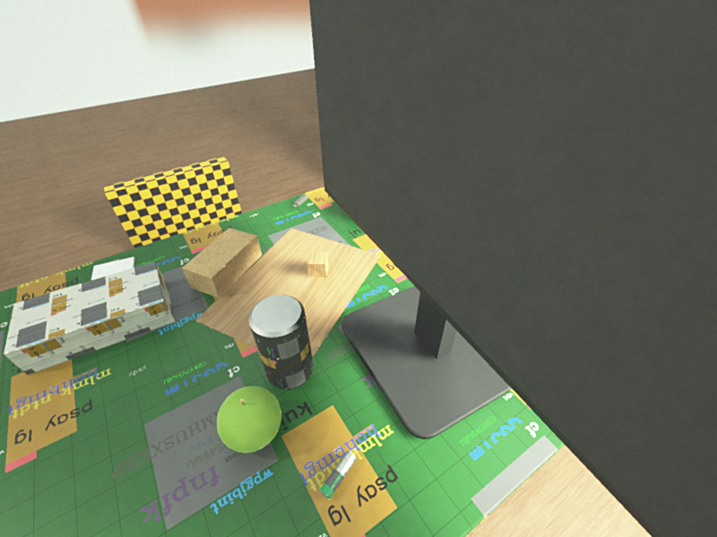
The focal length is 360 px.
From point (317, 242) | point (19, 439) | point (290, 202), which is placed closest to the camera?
point (19, 439)

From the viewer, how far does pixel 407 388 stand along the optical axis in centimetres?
48.1

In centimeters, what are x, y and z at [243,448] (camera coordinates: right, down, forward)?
(-12.6, 19.8, 40.0)

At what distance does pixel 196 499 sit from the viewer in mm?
396

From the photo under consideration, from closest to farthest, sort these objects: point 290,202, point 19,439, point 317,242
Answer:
1. point 19,439
2. point 317,242
3. point 290,202

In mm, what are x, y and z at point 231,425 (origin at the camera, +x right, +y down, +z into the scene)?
(-137, 170, 395)

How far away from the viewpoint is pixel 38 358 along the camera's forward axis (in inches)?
19.89

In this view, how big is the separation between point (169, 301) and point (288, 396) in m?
0.278

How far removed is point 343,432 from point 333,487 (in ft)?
0.215

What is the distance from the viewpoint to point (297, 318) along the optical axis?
16.76 inches

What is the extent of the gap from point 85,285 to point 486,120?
0.617 meters

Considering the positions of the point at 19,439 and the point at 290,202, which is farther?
the point at 290,202

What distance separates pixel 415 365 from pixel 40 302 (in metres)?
0.560

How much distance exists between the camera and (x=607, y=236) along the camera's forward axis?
230 millimetres

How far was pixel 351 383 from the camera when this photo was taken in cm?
49.8

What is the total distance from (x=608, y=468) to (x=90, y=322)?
2.050 feet

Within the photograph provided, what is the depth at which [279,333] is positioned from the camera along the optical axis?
16.20 inches

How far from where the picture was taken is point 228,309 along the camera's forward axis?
1.967ft

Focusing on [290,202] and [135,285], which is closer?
[135,285]

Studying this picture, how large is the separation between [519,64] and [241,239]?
1.743ft

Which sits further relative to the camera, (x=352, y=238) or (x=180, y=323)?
(x=352, y=238)

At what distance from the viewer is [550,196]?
256 millimetres

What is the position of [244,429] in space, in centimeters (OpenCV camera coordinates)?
(-12.3, 17.4, 39.4)
